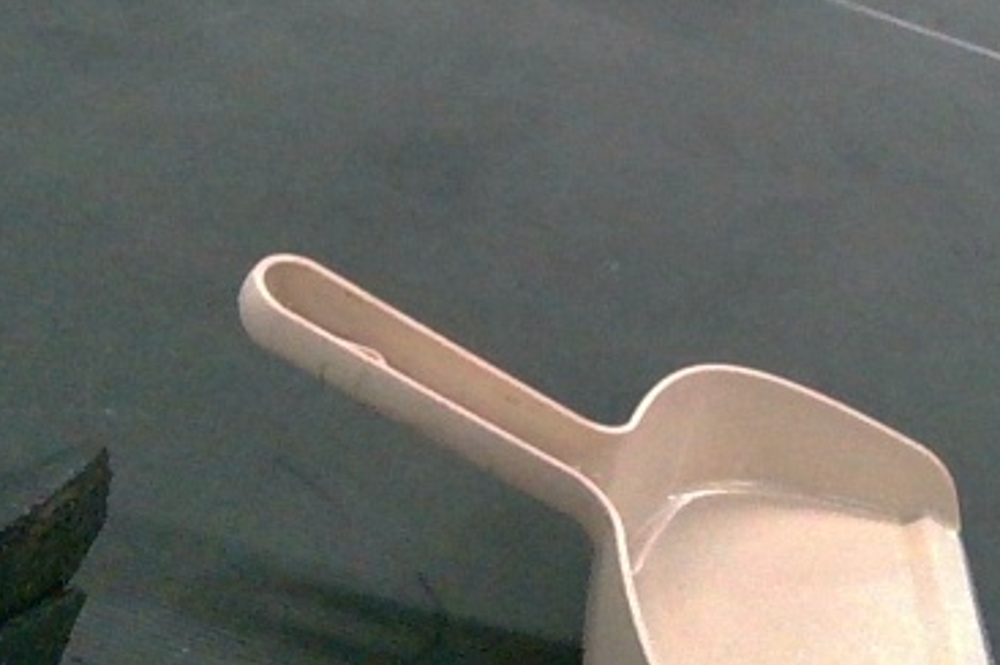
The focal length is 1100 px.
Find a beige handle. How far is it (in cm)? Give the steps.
Pixel: (306, 314)
Opposite edges: (246, 281), (601, 478)
Span in pixels = √((601 - 246)² + (478 - 281)²) = 406 px
Actual span ≈ 12.8 cm
Distance = focal length × actual span / span in pixels = 1100 × 12.8 / 406 = 34.7 cm
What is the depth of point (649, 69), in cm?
96.8
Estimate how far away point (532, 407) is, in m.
0.357
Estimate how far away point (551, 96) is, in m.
0.845
